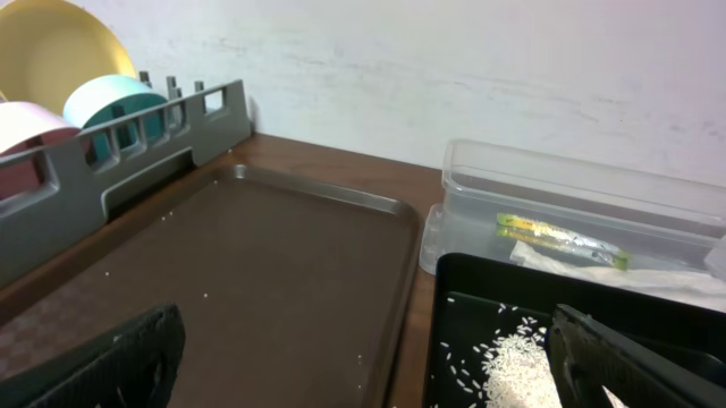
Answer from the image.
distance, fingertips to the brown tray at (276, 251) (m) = 0.303
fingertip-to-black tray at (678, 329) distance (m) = 0.364
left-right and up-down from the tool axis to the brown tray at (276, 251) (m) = 0.089 left, then 0.135 down
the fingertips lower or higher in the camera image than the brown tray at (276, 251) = lower
